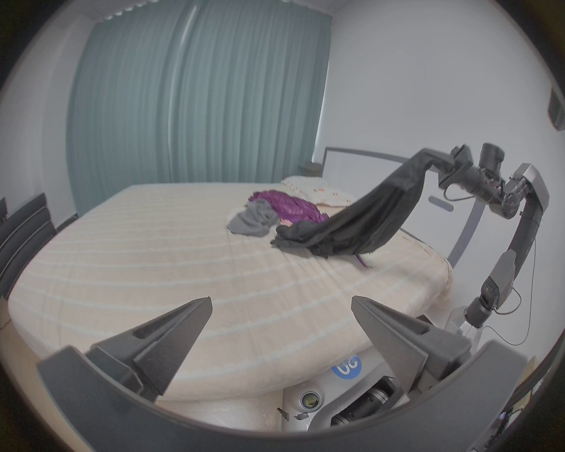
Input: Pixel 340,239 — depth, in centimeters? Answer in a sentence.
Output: From the lens, pixel 340,239 is about 46.8 cm away.
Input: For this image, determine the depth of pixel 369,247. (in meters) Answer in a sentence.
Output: Seen from the camera, pixel 369,247 lies at a depth of 0.410 m.
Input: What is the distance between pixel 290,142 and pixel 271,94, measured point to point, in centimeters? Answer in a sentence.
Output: A straight line from pixel 290,142 to pixel 271,94 would be 60.4 cm long.
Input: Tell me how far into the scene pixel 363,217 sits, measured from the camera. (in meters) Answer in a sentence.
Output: Pixel 363,217 appears at a camera distance of 0.369 m.
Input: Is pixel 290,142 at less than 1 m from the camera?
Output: Nope.
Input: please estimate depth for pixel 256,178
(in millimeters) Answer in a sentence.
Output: In camera coordinates, pixel 256,178 has a depth of 1765 mm.
